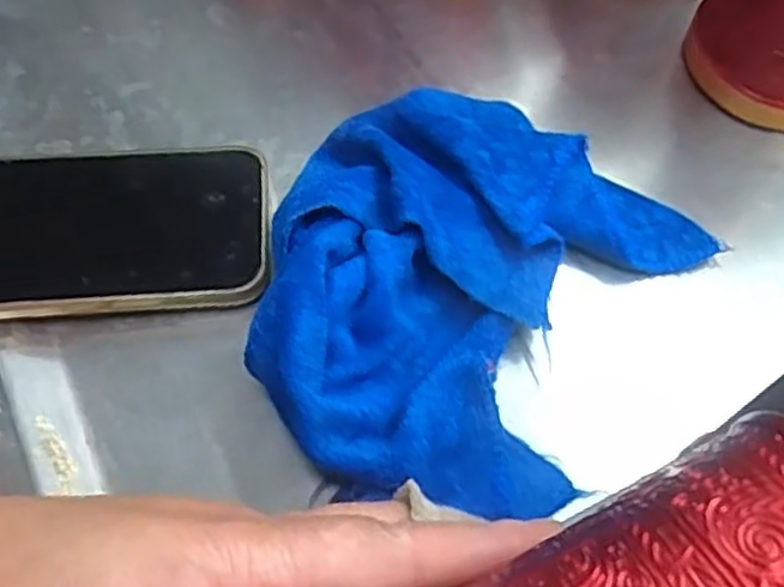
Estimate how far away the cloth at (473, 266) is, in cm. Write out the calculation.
Endpoints: (549, 132), (340, 500)
Physical span ≈ 16.4 cm
Span in the image = √((549 − 340)² + (500 − 132)²) = 423 px
Focal length ≈ 790 px
Distance from the camera = focal length × physical span / span in the image = 790 × 16.4 / 423 = 30.6 cm
